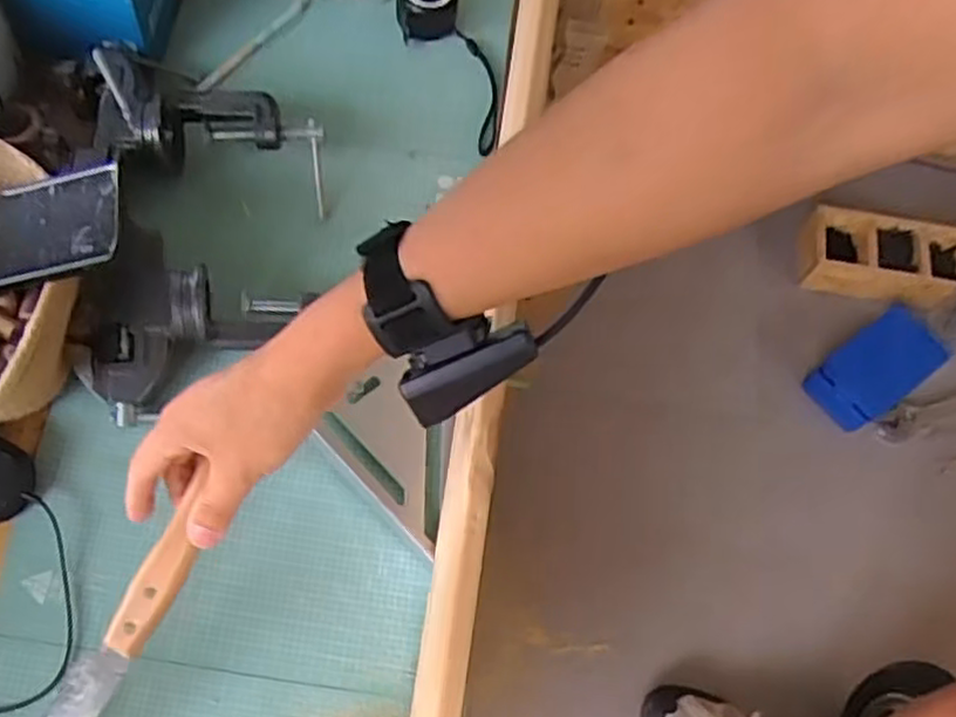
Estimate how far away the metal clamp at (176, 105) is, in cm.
64.0
